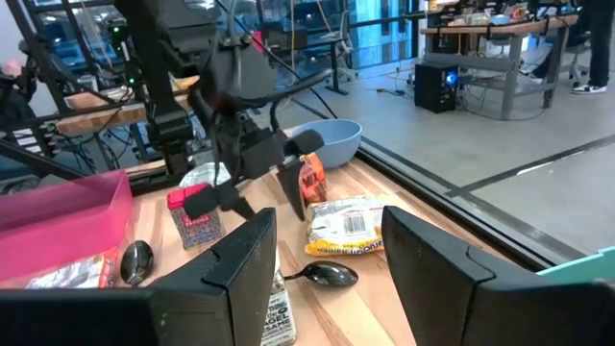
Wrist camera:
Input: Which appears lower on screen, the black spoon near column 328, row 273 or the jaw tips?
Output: The black spoon near column 328, row 273.
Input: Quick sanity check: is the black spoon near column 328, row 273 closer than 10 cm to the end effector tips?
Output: No.
